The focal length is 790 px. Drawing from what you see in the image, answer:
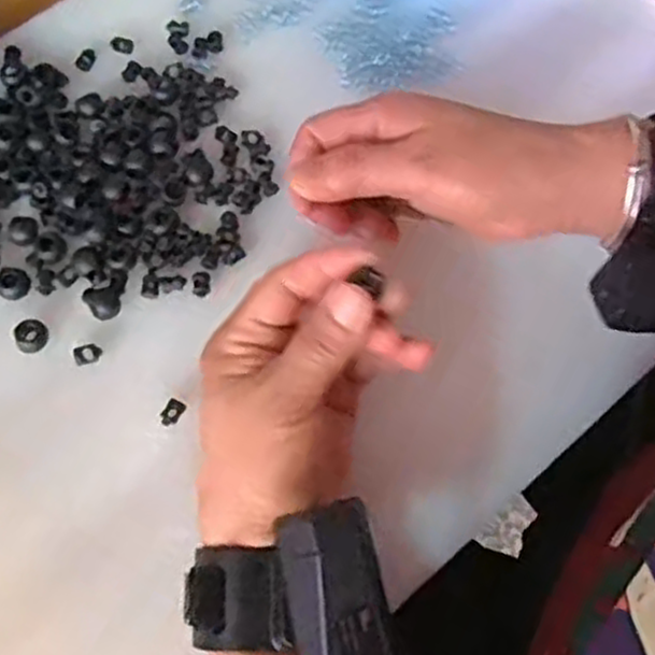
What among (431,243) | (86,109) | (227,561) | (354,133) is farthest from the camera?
(86,109)

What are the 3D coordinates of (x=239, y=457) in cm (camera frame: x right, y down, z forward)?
(-3.4, 4.9, 31.7)

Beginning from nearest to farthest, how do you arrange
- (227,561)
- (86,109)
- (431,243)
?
(227,561)
(431,243)
(86,109)

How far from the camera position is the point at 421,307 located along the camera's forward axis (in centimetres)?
39.1

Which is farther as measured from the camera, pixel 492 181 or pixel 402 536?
pixel 402 536

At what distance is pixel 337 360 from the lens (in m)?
0.308

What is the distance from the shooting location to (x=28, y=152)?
0.415 metres

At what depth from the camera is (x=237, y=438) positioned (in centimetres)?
31.8

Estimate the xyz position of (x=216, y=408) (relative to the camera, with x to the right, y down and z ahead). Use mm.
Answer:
(-43, 31, 321)

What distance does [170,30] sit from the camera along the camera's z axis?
45.0 cm

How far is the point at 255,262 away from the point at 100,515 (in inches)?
5.32

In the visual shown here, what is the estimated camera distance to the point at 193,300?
0.395 m

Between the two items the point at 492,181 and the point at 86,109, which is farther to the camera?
the point at 86,109

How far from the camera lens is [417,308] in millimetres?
392

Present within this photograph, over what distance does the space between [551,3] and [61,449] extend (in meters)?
0.375

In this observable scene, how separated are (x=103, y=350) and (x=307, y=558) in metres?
0.163

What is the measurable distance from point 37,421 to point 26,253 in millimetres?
86

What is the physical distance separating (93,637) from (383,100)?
258 mm

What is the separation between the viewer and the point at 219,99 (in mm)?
434

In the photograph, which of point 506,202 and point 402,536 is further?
point 402,536

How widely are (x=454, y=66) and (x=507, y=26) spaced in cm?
4.7

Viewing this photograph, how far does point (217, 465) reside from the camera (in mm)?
317

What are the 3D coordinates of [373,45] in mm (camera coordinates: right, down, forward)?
(27, -164, 445)
